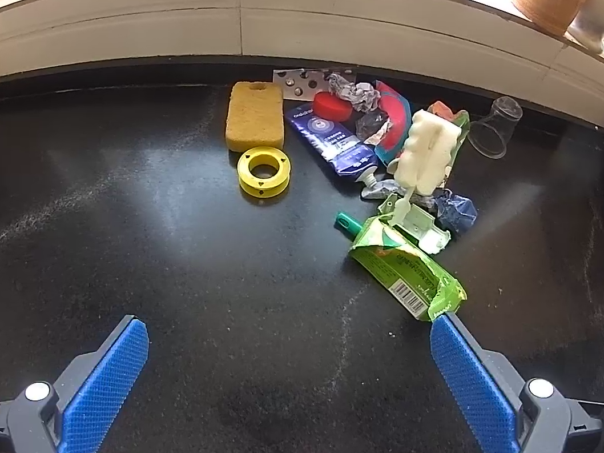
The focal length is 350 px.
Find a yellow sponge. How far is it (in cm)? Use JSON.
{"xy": [254, 114], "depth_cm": 38.5}
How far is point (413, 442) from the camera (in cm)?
25.5
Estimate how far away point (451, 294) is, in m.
0.28
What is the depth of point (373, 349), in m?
0.30
